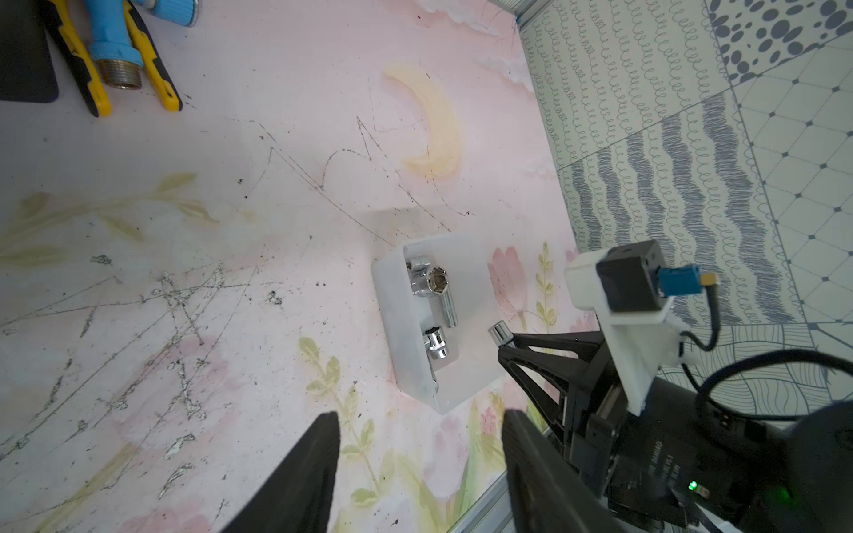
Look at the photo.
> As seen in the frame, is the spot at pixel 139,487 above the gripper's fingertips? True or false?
False.
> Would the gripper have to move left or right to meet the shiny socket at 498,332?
The answer is right.
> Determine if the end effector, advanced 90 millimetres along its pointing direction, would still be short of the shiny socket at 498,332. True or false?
true
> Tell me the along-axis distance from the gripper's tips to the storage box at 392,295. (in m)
That'd be 0.179 metres.
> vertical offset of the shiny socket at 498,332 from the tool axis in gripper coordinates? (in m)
Move the gripper 0.094 metres down.
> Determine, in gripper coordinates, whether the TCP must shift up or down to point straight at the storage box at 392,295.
Go down.
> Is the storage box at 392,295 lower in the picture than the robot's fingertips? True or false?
False.
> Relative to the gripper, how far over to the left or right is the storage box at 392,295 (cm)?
About 2.6 centimetres to the left, I think.
